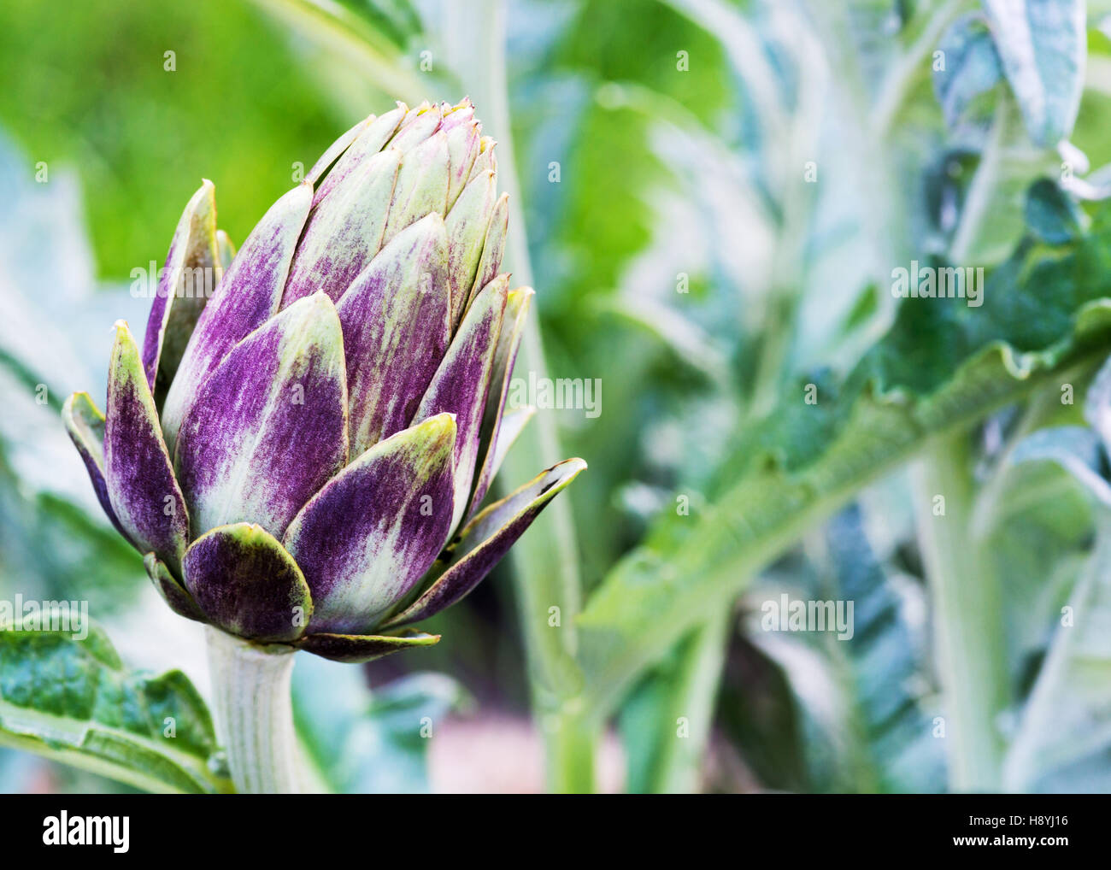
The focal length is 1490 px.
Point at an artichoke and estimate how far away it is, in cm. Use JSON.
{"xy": [326, 398], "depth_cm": 25.5}
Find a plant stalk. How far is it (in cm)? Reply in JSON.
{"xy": [962, 617], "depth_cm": 37.8}
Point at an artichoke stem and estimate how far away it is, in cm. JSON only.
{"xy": [255, 714], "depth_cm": 29.0}
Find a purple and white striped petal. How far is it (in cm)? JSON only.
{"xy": [240, 300], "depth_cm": 26.3}
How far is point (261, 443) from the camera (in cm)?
25.6
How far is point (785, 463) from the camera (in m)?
0.343
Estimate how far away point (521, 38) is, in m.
0.524
